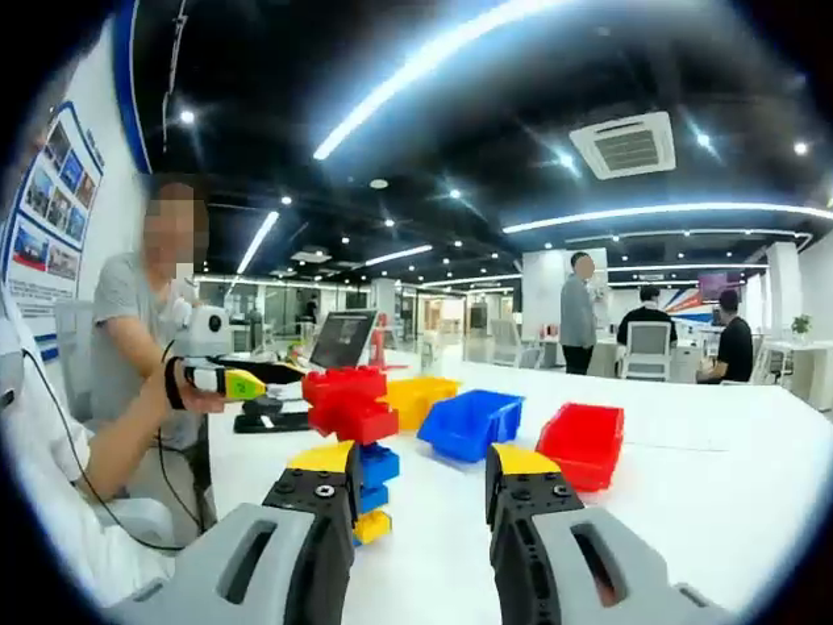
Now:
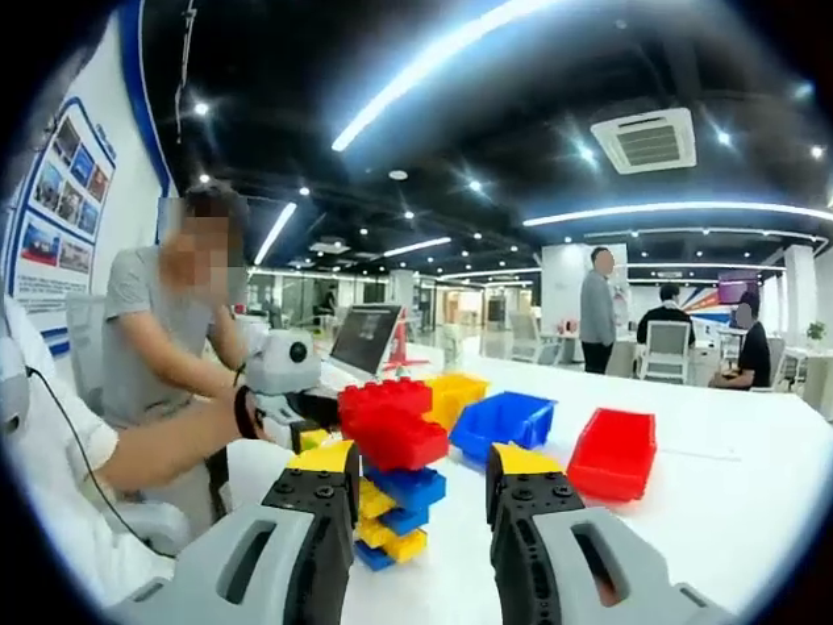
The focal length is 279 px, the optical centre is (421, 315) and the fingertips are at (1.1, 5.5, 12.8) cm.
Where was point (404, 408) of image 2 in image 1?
[360, 390]
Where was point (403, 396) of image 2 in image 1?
[360, 381]
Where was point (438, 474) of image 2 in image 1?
[391, 452]
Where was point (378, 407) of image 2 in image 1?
[337, 388]
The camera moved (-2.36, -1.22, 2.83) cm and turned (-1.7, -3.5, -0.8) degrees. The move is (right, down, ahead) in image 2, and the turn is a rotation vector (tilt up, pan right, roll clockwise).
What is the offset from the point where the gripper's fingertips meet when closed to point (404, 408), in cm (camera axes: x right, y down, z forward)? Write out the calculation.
Match in image 1: (360, 390)
Lens distortion: small
Without the rotation = (360, 390) rotated by (1.7, 3.5, 0.8) degrees = (377, 380)
Parallax in y = 380 - 408 = -28 px
Pixels from centre = 380 - 315 = 65 px
Depth = (focal length * move down - pixels from centre * move ahead) / parallax = (279 * (-1.22) - 65 * 2.83) / (-28) = (-340.38 - 183.95) / (-28) = -524.33 / (-28) = 18.7 cm
Right of the camera ~ -1.2 cm
Down from the camera ~ 6.5 cm
From the fingertips = (right, down, depth) - fingertips = (-1.2, 6.5, 18.7) - (1.1, 5.5, 12.8) = (-2.3, 1.0, 5.9) cm
Between the fingers? no
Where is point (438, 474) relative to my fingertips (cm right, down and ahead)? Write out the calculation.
Match in image 1: (391, 452)
Lens distortion: too large to triangulate
Depth by eye ~ 17.1 cm
Right of the camera ~ 1.2 cm
Down from the camera ~ 11.1 cm
From the fingertips = (right, down, depth) - fingertips = (1.2, 11.1, 17.1) - (1.1, 5.5, 12.8) = (0.1, 5.6, 4.3) cm
Between the fingers? no
